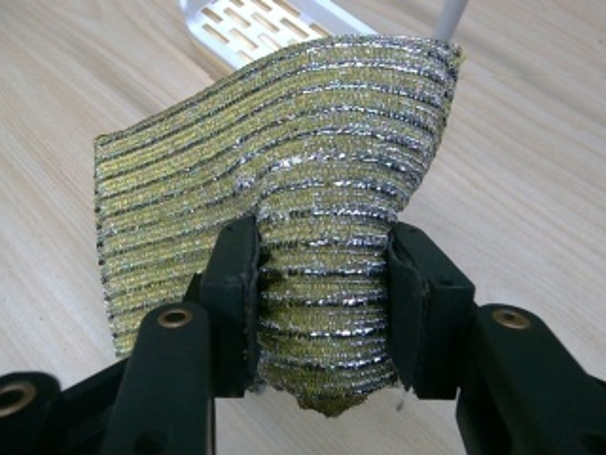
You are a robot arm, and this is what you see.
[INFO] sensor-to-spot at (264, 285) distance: 0.09 m.
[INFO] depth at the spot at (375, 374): 0.09 m.
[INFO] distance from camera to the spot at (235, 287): 0.07 m.
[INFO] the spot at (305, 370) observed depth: 0.09 m.
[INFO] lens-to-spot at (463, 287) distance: 0.07 m.
